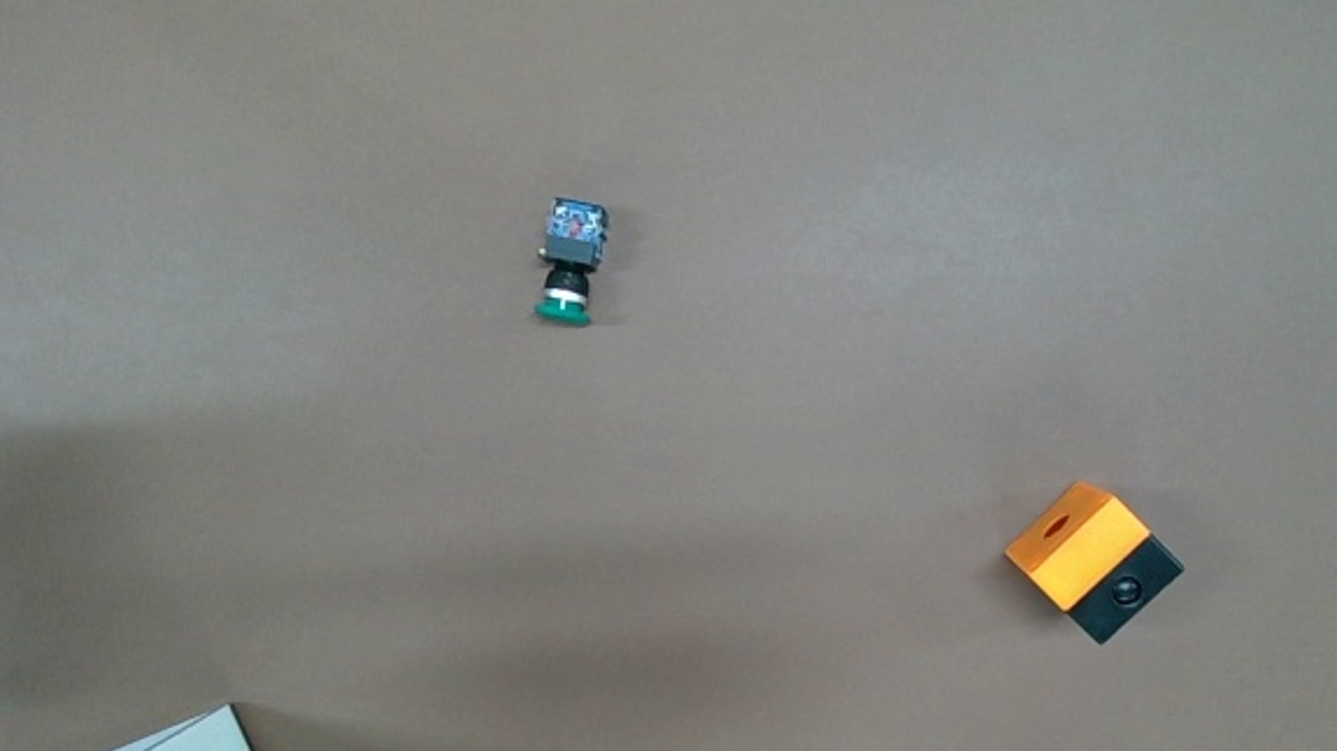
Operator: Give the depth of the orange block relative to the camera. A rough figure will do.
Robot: 552 millimeters
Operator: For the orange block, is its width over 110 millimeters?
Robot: no
